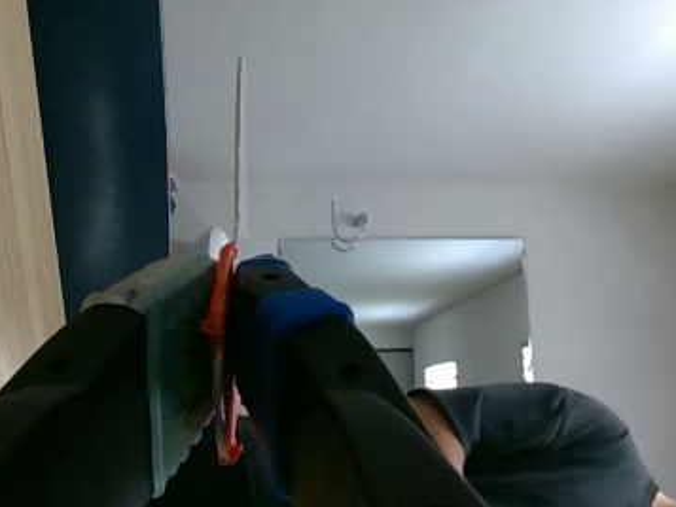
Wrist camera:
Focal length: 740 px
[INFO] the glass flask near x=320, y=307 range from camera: no glass flask visible
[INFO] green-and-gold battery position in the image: not in frame
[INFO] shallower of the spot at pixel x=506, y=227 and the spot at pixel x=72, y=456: the spot at pixel x=72, y=456
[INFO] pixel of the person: x=570, y=506
